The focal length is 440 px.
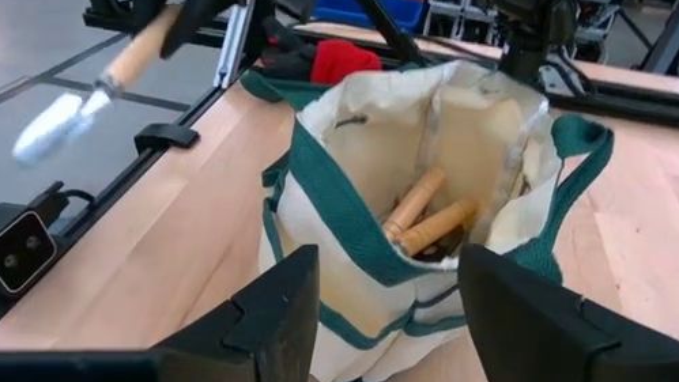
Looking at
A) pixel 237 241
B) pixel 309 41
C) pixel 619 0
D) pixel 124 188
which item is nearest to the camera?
pixel 237 241

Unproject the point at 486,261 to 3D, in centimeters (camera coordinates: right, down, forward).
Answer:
(3.1, 1.5, 9.2)

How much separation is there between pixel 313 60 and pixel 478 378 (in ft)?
1.261

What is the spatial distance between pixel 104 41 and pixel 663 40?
2925mm

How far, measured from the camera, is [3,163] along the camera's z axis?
1.638m

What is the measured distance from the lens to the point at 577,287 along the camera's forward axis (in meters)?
0.344

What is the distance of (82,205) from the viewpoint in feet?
1.223

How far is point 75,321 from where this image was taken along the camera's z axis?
292 millimetres

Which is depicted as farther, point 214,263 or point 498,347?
point 214,263

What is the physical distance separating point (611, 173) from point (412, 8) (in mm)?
1959

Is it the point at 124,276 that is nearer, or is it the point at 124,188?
the point at 124,276

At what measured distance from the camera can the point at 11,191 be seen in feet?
5.023

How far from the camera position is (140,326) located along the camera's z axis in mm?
292

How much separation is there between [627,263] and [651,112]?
29.5cm

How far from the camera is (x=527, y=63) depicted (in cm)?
55.4

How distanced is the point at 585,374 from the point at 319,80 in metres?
0.495

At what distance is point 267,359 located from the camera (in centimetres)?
6.2

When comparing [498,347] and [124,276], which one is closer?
[498,347]

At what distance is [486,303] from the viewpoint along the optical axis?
89mm

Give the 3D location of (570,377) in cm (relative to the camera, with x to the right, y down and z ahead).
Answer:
(3.3, 2.6, 6.2)

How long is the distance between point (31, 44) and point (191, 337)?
291.7 cm

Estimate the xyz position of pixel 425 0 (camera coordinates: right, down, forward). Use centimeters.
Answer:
(41.2, -91.7, 209.3)

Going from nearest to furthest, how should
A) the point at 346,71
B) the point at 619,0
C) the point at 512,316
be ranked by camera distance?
the point at 512,316 < the point at 346,71 < the point at 619,0
